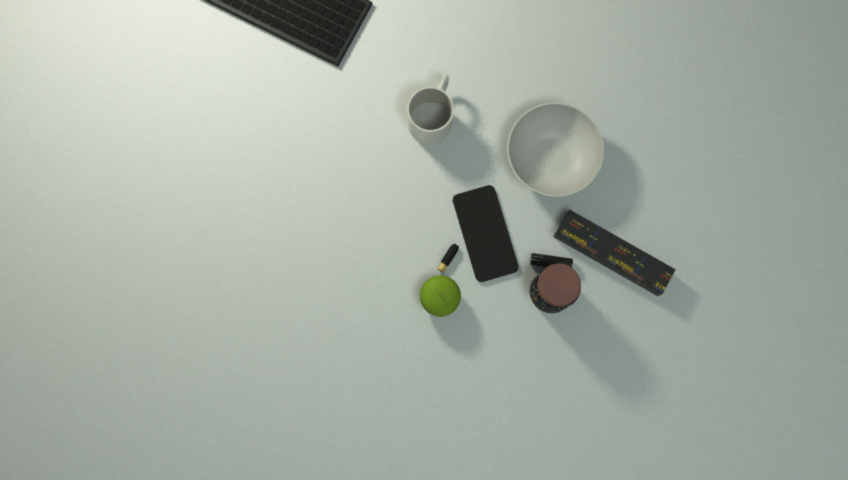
Report the depth value at the phone seen at (485,233). In m, please. 1.69 metres
what is distance of the plug seen at (448,257) to the camera
In m, please. 1.67 metres
please estimate depth for the bowl seen at (555,149)
In m, please. 1.71 metres
i need the depth for point (277,5)
In m, please. 1.74 metres
how far away is the mug seen at (430,113) from the camera in this shot
In m, please. 1.72 metres
Depth to point (595,132), please. In m, please. 1.67 metres
